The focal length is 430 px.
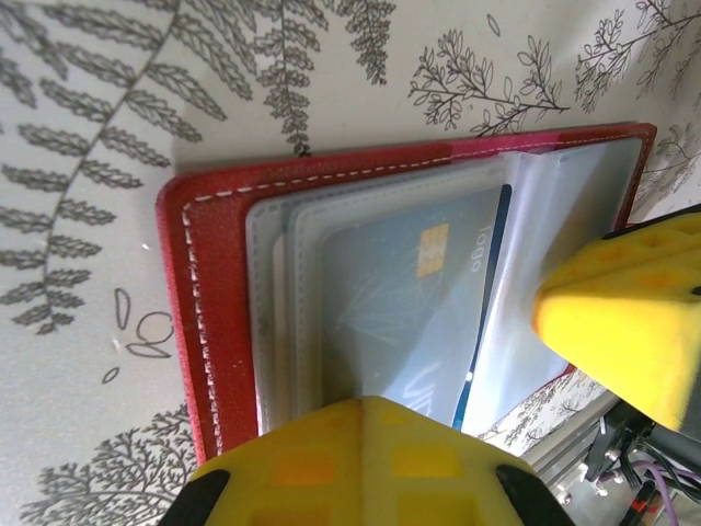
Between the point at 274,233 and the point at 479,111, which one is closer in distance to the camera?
the point at 274,233

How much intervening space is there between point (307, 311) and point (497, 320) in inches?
2.75

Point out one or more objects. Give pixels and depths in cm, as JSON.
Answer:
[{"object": "dark blue credit card", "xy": [416, 297], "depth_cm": 9.5}]

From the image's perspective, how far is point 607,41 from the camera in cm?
11.3

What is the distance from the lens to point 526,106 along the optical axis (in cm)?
10.3

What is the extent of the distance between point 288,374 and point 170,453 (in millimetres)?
27

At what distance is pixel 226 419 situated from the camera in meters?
0.080

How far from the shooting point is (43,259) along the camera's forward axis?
0.055 metres

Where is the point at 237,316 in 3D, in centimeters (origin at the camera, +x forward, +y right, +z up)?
(7.2, -2.0, -0.9)

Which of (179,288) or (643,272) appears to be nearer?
(179,288)

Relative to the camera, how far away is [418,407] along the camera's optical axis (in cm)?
11.5

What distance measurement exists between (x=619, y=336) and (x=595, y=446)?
281 mm

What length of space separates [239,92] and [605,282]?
10.2cm

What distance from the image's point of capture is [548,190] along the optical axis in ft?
0.372

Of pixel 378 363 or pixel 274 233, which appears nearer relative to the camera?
pixel 274 233

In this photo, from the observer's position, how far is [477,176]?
0.307 feet

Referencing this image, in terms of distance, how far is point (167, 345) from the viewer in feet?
0.233

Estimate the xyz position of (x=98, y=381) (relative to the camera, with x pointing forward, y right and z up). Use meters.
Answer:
(0.066, -0.040, -0.019)
